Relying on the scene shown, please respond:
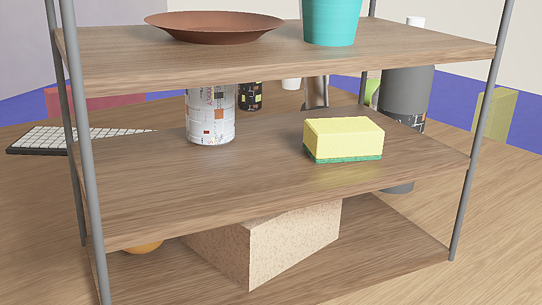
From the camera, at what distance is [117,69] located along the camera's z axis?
15.78 inches

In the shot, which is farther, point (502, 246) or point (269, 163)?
point (502, 246)

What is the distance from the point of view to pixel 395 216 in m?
0.77

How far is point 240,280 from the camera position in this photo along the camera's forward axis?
597 millimetres

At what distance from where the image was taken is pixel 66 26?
34.5cm

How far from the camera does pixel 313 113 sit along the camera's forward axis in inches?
30.36

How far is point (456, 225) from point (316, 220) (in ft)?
0.66

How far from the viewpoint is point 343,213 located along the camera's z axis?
772 millimetres

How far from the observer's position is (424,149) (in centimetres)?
64.8

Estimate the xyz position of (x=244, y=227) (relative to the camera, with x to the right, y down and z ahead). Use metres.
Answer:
(-0.032, 0.090, 0.561)

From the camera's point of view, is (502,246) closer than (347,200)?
Yes

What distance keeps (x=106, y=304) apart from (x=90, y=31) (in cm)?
31.0

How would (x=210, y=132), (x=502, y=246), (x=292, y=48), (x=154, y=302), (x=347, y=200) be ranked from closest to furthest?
(x=292, y=48) < (x=154, y=302) < (x=210, y=132) < (x=502, y=246) < (x=347, y=200)

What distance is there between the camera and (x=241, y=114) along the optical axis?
124.5 cm

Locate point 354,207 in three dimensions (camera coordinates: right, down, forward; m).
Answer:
(0.140, 0.092, 0.793)

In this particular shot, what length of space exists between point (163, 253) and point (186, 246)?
0.115 feet

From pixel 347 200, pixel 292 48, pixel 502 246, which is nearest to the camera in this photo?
pixel 292 48

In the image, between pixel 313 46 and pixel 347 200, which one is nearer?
pixel 313 46

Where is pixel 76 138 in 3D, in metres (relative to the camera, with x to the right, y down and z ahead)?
(-0.419, -0.031, 1.016)

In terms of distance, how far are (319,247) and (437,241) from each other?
0.18m

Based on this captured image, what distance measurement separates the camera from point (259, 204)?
49.6cm

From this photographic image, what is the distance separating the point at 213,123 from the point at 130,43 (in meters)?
0.15

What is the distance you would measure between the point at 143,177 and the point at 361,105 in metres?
0.42
